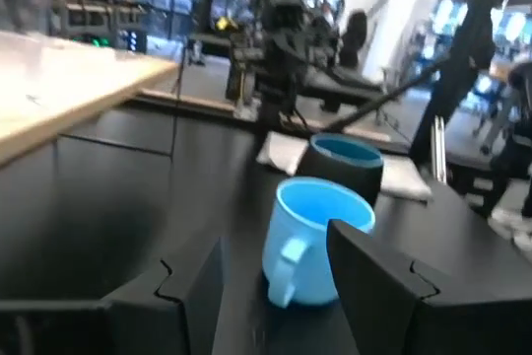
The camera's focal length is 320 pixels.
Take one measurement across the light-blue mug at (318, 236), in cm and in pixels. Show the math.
Real size ≈ 11.9 cm
Endpoints: (303, 303), (331, 181)
Apparent size = √((331 − 303)² + (303 − 181)²) = 125 px
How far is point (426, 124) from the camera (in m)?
0.730
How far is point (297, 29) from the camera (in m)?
0.528
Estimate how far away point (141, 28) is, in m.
5.048
